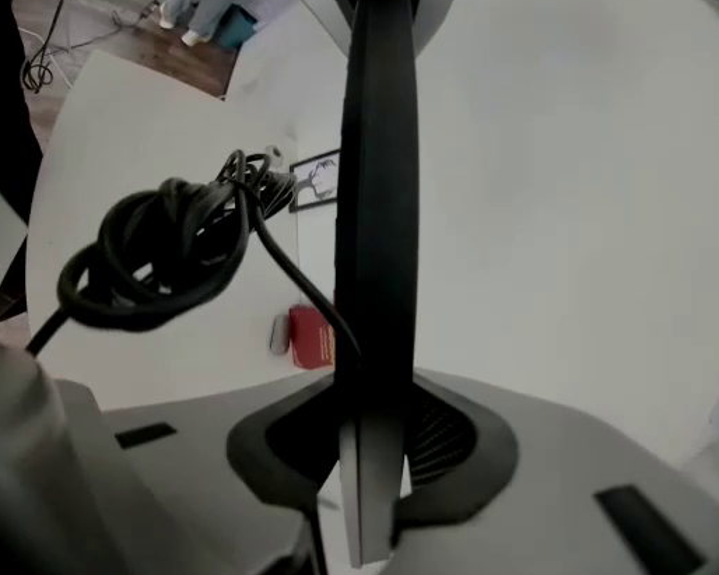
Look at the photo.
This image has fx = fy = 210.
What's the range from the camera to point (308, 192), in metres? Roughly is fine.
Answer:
approx. 0.55 m
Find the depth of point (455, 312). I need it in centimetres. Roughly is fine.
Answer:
approx. 41 cm
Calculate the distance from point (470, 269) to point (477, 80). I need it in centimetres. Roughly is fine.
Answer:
approx. 45 cm
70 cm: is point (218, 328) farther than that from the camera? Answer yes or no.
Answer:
no
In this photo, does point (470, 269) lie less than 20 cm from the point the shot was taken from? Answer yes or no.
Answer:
no
